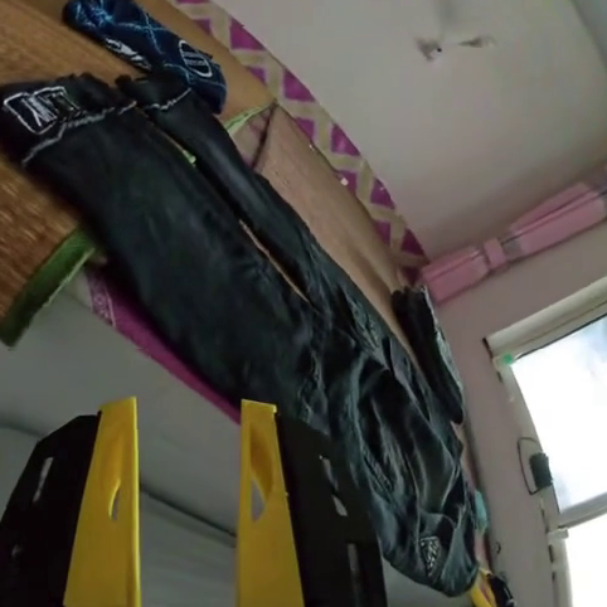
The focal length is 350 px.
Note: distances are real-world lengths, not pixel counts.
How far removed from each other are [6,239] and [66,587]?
0.18 m

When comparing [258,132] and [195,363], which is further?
[258,132]

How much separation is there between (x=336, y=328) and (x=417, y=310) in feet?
2.26

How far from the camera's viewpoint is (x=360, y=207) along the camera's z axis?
232.2cm

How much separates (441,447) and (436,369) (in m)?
0.49

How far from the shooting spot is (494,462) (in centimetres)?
160.2

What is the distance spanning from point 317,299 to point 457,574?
25.73 inches

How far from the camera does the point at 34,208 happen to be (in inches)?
6.39

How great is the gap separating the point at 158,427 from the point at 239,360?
0.267 feet

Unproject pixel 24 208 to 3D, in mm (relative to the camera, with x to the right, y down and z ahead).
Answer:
(-147, -64, 157)

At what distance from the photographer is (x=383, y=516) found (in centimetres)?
37.1

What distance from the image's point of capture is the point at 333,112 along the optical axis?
2192mm

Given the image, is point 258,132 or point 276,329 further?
point 258,132

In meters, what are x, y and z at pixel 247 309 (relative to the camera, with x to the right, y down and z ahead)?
(-0.049, 0.004, 0.314)

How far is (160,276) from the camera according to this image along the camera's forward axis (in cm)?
23.3

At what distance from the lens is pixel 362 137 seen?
229.2 centimetres

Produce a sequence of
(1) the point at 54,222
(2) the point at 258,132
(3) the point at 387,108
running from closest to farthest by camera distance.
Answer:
(1) the point at 54,222, (2) the point at 258,132, (3) the point at 387,108

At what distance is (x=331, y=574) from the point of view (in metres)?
0.06

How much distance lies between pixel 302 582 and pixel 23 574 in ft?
0.19

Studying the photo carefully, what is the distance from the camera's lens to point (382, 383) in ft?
1.72

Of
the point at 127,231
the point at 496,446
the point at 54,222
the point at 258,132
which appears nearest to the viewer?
the point at 54,222

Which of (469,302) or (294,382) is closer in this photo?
(294,382)

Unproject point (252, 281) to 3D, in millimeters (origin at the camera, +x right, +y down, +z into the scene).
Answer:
(-48, -22, 345)
